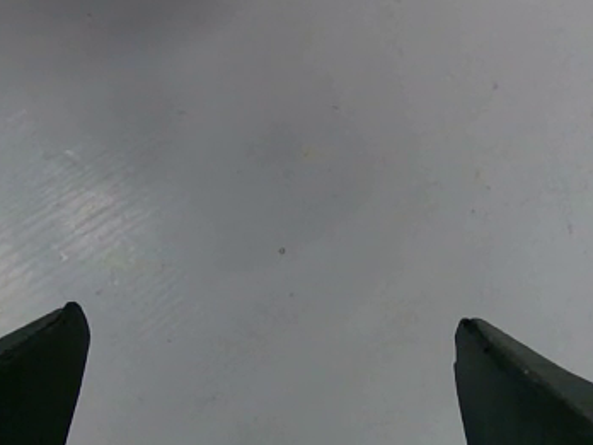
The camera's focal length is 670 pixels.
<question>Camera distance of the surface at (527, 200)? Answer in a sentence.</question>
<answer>The distance between the lens and the surface at (527, 200) is 34.3 centimeters.</answer>
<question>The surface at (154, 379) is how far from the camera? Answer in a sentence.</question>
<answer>In this image, the depth of the surface at (154, 379) is roughly 28.7 centimeters.</answer>
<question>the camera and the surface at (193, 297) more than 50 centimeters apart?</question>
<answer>No</answer>
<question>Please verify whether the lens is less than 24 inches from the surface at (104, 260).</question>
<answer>Yes</answer>
